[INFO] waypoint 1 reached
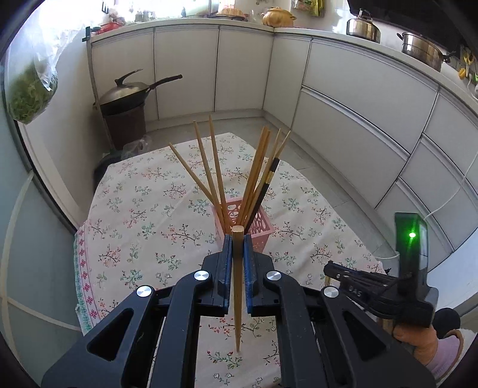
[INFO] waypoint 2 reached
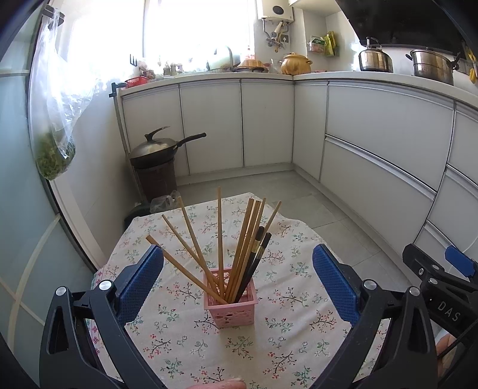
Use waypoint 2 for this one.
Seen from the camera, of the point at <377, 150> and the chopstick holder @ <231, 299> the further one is the point at <377, 150>.
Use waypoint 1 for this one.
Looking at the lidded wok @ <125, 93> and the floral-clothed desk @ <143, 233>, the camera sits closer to the floral-clothed desk.
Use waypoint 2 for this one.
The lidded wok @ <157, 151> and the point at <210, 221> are 55.8 cm apart.
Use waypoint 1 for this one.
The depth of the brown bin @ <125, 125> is 78.7 cm.
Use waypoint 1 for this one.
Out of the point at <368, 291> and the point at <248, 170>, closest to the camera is the point at <368, 291>.
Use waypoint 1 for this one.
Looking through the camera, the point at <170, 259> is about 31.2 cm away.
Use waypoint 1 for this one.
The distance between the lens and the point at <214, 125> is 127.7 cm.
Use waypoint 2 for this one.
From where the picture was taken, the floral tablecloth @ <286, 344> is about 23.7 cm away.
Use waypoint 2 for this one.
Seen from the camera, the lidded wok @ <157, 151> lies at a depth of 86.9 cm.
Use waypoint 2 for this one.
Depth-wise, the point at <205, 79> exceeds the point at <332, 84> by 21.5 cm.
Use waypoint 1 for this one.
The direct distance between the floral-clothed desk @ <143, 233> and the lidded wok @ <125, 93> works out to 73.9 cm.
